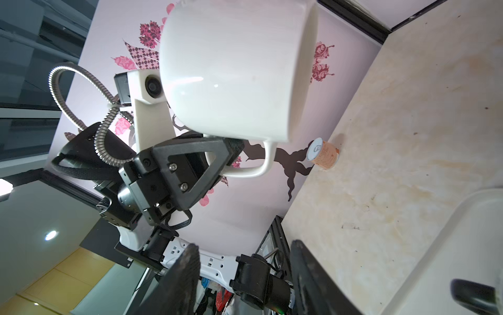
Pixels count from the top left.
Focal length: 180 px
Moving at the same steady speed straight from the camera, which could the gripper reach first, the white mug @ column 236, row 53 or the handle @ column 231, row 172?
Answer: the white mug
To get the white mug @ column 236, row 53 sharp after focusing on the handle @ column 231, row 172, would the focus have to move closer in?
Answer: yes
